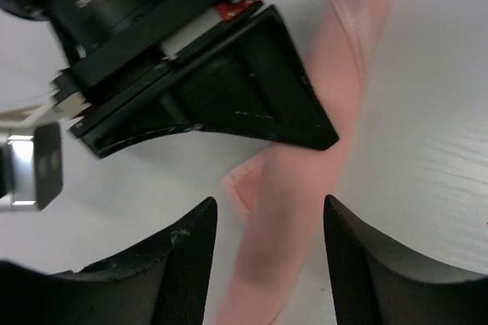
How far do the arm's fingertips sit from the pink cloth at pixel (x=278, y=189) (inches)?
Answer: It's 1.6 in.
